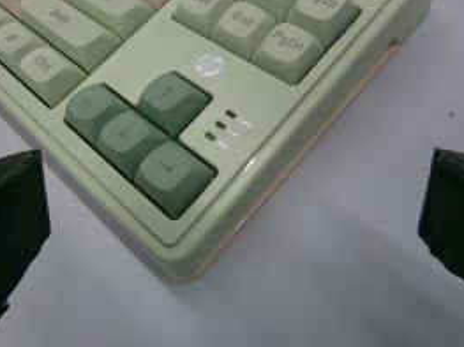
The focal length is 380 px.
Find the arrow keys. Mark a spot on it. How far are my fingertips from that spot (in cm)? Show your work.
Where the fingertips would meet: at (227, 164), depth ≈ 11.2 cm
Arrow keys: at (138, 136), depth ≈ 11.7 cm
Forward = object depth - fingertip depth = 11.7 - 11.2 = 0.5 cm
Right of the fingertips ≈ -2.7 cm
Down from the fingertips ≈ -0.8 cm
Total distance = sqrt(forward^2 + right^2 + down^2) = sqrt(0.5^2 + (-2.7)^2 + (-0.8)^2) = 2.9 cm
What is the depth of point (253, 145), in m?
0.116
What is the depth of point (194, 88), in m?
0.125
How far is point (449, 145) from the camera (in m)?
0.130
